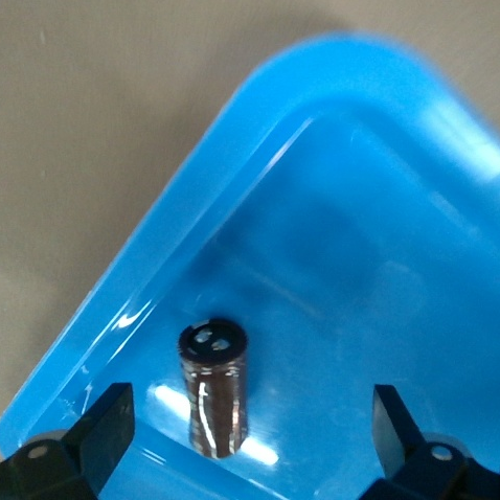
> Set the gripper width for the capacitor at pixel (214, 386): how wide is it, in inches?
Around 1.0 in
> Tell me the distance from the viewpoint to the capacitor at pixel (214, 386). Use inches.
Around 6.4 in
